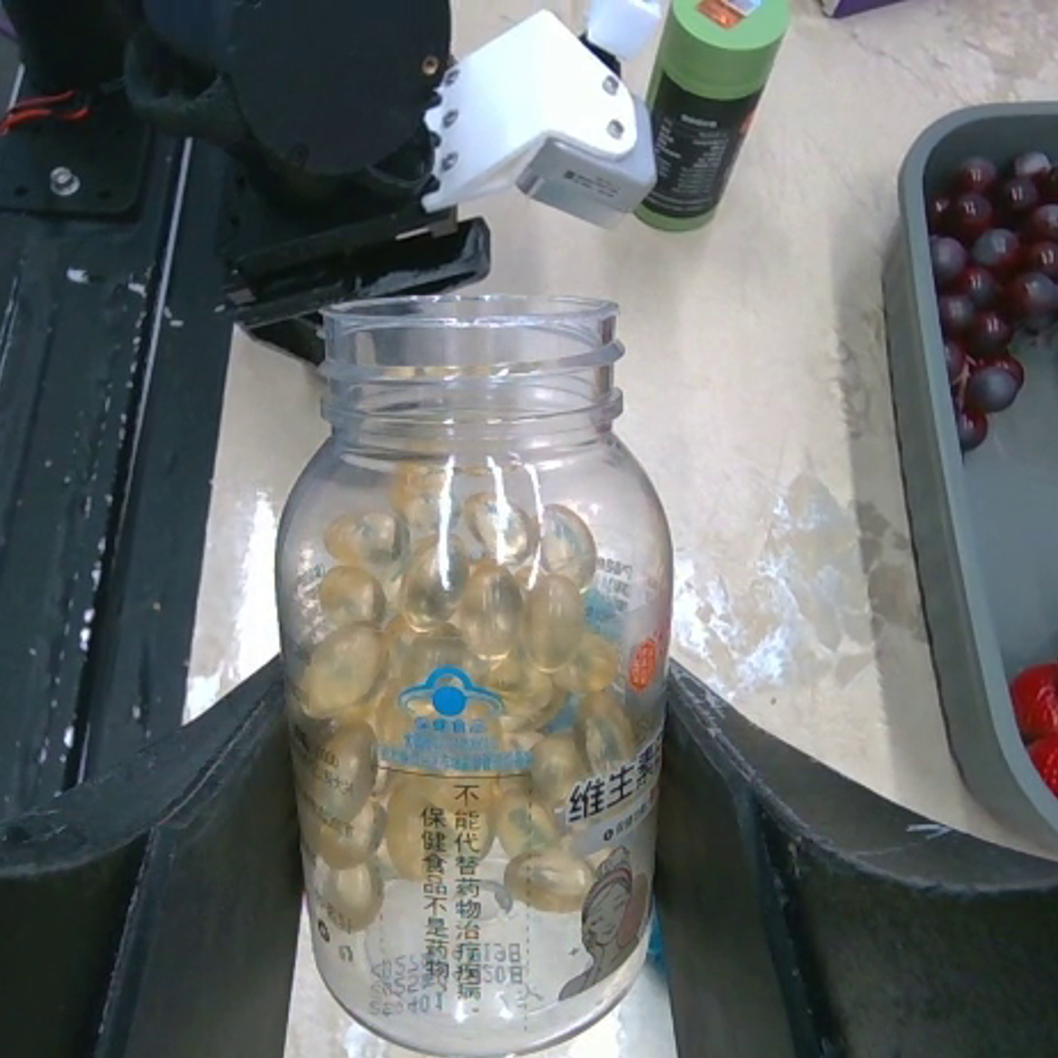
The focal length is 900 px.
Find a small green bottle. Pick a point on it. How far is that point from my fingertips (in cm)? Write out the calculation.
Where the fingertips would meet: at (481, 672), depth ≈ 14.9 cm
Small green bottle: at (717, 44), depth ≈ 35.8 cm
Forward = object depth - fingertip depth = 35.8 - 14.9 = 20.9 cm
Right of the fingertips ≈ 9.3 cm
Down from the fingertips ≈ -22.6 cm
Distance = sqrt(forward^2 + right^2 + down^2) = sqrt(20.9^2 + 9.3^2 + (-22.6)^2) = 32.2 cm
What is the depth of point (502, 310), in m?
0.091
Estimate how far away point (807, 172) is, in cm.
47.5
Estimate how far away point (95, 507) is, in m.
0.385
